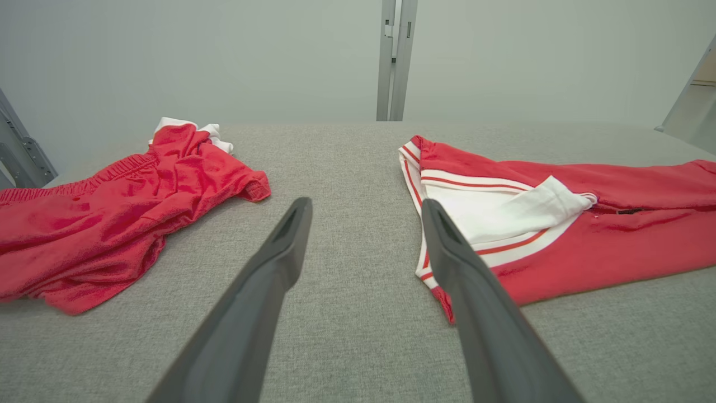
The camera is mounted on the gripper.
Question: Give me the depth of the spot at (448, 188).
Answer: 11.1 in.

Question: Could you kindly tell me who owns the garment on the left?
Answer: Sorry, the photo doesn't show who owns it.

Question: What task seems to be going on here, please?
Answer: Handling or folding clothes, it seems.

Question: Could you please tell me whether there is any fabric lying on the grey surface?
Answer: Yes, there is.

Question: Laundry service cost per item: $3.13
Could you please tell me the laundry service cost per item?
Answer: $3.13 per item.

